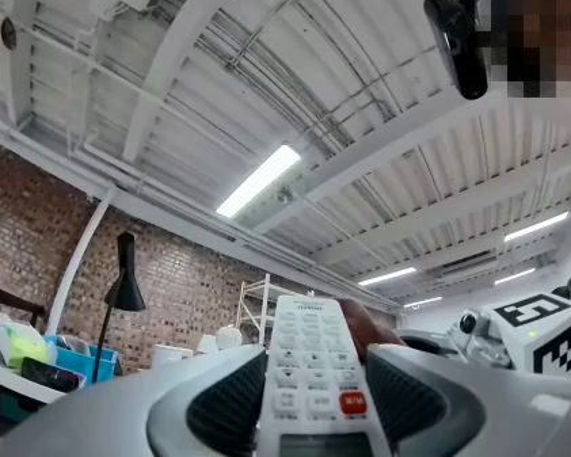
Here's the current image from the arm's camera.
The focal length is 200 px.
Question: Let me know the depth of pixel (x=144, y=248). Give it in cm. Roughly is fine. Leave out the unit.
Answer: 232

Question: Between pixel (x=162, y=243) and pixel (x=251, y=98), what's closest to the camera?
Answer: pixel (x=251, y=98)

Question: Pixel (x=216, y=132) vs pixel (x=445, y=258), which is nearer the lens?
Answer: pixel (x=216, y=132)

Question: how about pixel (x=389, y=246), is it farther than 500cm from the camera
Answer: No

Question: Checking: how far is pixel (x=251, y=98) from pixel (x=389, y=246)? Give it in cm. Roughly is fine. Leave out the unit.
Answer: 341

Question: please estimate depth for pixel (x=459, y=179)
Give it in cm. Roughly is fine. Leave out the unit.
Answer: 218

Question: Work out how far pixel (x=445, y=258) is from pixel (x=216, y=132). Give it in cm. Roughly is fine. Leave out the unit.
Answer: 455

